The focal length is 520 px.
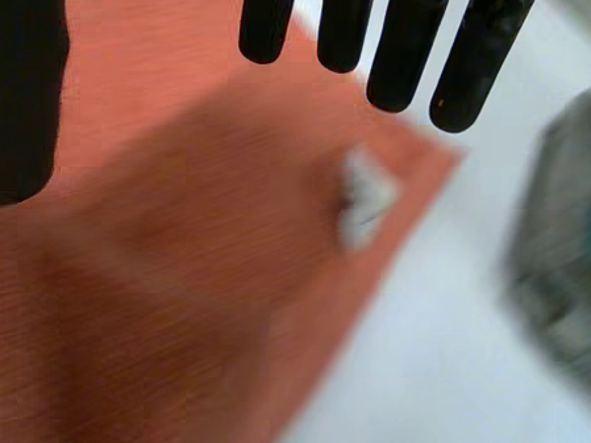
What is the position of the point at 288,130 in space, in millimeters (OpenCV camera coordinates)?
(-3, -46, 258)

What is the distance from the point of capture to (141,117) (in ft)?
0.714

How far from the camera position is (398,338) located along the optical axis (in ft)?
0.762

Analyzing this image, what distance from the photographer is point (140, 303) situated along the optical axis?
0.181m

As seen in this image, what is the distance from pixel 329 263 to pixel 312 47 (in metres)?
0.137

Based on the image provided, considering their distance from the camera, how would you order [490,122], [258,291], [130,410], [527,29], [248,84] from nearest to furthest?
[130,410] < [258,291] < [248,84] < [490,122] < [527,29]

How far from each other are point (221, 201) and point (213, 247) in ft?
0.073

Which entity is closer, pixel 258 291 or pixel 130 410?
pixel 130 410

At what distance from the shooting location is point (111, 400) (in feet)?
0.534

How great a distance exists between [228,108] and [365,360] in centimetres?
12.9

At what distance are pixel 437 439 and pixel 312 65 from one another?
197 mm

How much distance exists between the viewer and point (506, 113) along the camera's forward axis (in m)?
0.378

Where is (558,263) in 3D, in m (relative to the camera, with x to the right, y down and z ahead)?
(0.122, 0.019, 0.249)

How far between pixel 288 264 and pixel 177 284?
51mm

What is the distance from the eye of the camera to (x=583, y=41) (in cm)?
55.4

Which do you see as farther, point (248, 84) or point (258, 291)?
point (248, 84)

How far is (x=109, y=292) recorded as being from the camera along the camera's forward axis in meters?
0.177

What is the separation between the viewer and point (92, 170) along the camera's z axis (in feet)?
0.640

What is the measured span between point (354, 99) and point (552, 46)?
12.10 inches

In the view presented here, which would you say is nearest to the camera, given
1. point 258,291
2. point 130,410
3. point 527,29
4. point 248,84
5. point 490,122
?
point 130,410

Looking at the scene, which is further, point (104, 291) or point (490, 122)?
point (490, 122)

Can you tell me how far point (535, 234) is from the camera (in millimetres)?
272

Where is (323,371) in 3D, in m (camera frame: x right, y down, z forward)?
(0.010, 0.058, 0.206)
